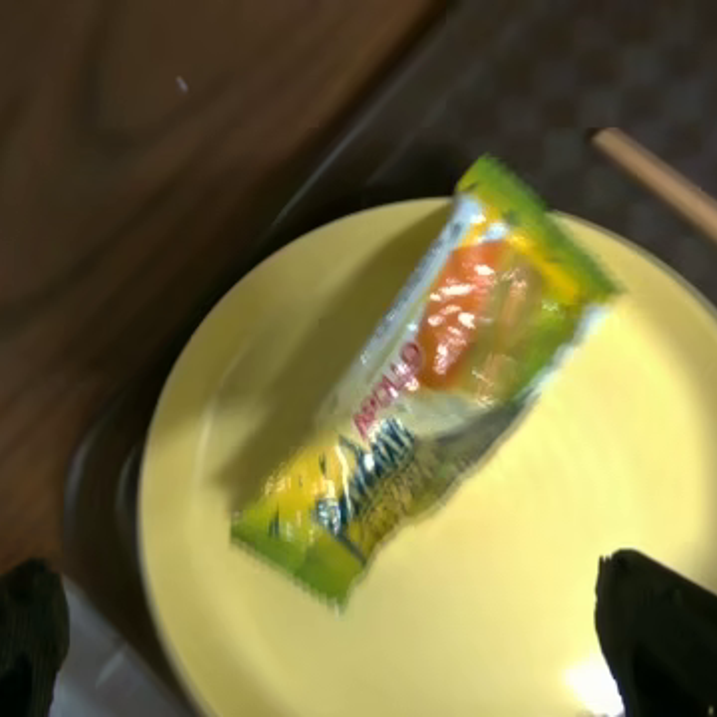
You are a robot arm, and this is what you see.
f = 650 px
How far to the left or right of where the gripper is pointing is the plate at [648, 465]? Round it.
Right 0.10m.
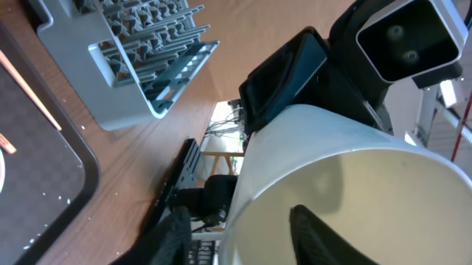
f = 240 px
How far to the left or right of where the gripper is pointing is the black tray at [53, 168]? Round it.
Left 0.23m.
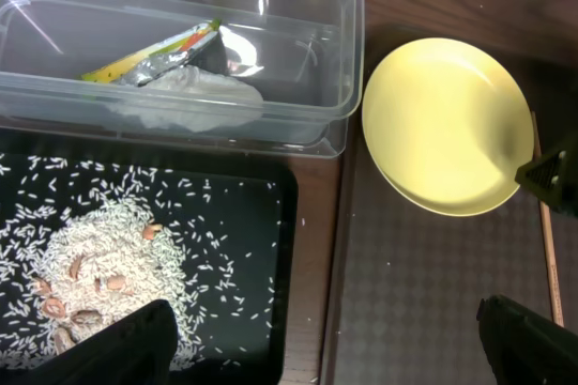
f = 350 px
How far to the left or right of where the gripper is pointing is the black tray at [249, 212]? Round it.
Left 0.07m.
